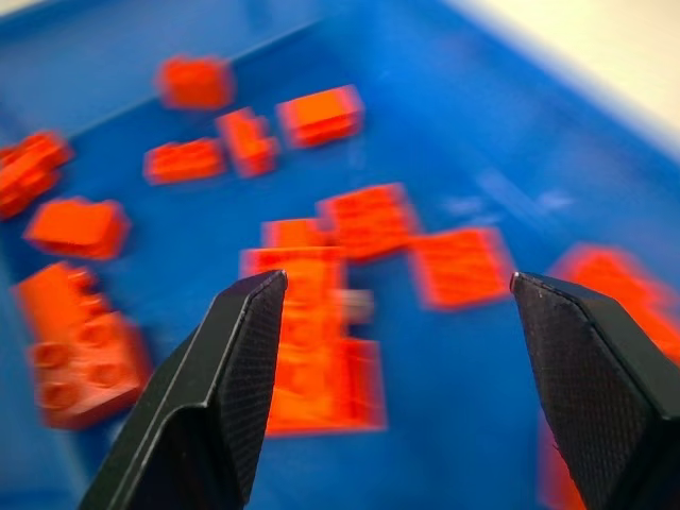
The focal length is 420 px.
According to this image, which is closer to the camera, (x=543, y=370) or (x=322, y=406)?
(x=543, y=370)

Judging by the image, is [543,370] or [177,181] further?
[177,181]

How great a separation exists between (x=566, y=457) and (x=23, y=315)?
186 millimetres

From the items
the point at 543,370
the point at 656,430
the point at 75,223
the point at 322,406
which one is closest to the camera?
the point at 656,430

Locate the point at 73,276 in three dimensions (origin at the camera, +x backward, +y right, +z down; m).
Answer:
(-0.165, -0.103, 0.009)

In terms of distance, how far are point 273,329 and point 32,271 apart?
0.477ft

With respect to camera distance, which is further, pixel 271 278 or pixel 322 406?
pixel 322 406

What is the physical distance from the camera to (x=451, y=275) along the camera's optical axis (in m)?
0.164

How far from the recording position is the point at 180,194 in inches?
7.72

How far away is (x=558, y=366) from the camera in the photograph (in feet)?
0.265

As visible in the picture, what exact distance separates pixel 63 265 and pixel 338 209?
120 mm

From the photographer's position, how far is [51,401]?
0.447 ft

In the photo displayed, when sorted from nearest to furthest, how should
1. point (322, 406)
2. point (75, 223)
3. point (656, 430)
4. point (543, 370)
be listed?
point (656, 430) → point (543, 370) → point (322, 406) → point (75, 223)

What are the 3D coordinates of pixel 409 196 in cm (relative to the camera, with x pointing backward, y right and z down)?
(-18.7, 3.3, -2.6)

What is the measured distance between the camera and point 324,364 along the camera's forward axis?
13.7 centimetres

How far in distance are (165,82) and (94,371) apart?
151 millimetres

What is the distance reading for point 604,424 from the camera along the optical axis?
0.066m

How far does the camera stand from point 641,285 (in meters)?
0.150

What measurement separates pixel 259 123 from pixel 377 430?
0.159 meters

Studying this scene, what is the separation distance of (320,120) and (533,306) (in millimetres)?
145

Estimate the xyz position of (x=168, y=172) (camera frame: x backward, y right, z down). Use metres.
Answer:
(-0.197, -0.078, -0.039)

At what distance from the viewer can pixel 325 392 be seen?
134 millimetres

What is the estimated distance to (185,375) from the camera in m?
0.062
